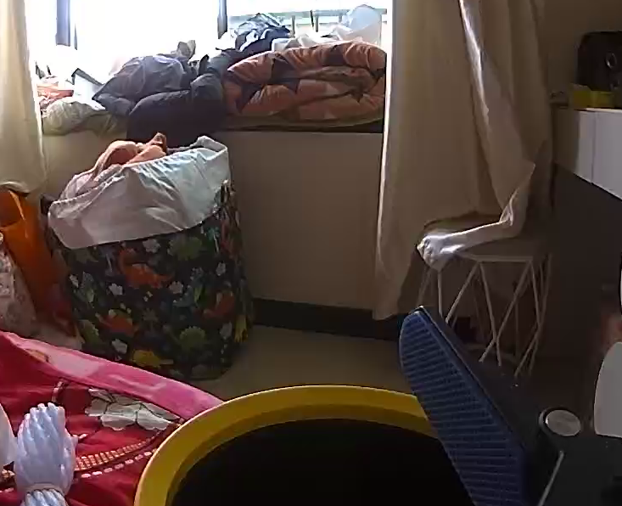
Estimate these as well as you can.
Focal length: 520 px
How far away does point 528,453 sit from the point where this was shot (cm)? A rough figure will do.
It's roughly 8 cm from the lens.

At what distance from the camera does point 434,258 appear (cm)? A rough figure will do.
Depth: 123 cm.

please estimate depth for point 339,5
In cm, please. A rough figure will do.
That's 203 cm.

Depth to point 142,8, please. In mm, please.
I'd say 2225 mm.

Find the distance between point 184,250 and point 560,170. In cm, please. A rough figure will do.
It's about 102 cm.

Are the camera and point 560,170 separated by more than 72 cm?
Yes.

